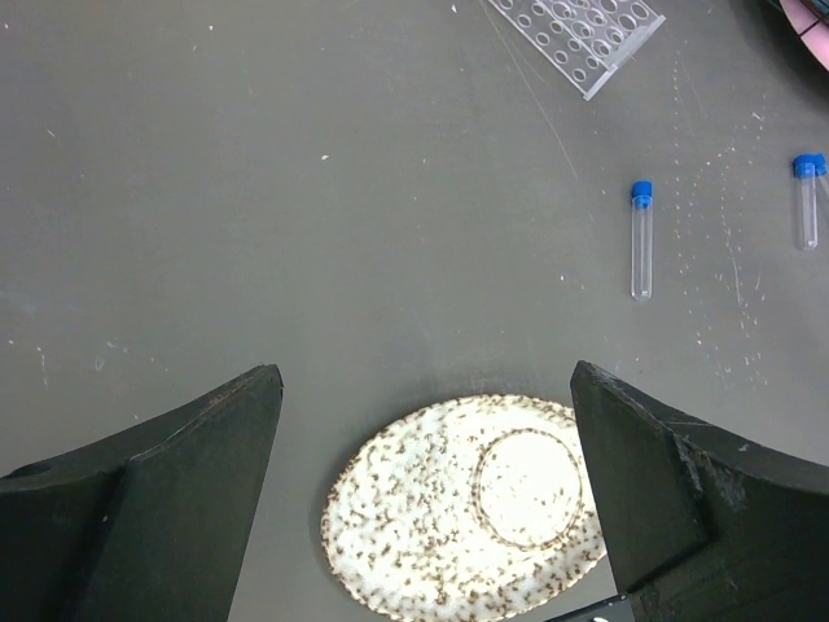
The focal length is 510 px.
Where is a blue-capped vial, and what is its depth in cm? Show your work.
Location: (643, 188)
Edges: (641, 180), (641, 299)
Size in pixels = 299 − 180 = 119 px
Actual size ≈ 8.7 cm
Depth = focal length × actual size / size in pixels = 510 × 8.7 / 119 = 37.3 cm
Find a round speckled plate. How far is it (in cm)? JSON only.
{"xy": [459, 517], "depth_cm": 27.1}
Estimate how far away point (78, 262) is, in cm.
25.6
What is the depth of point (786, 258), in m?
0.394
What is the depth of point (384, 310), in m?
0.294
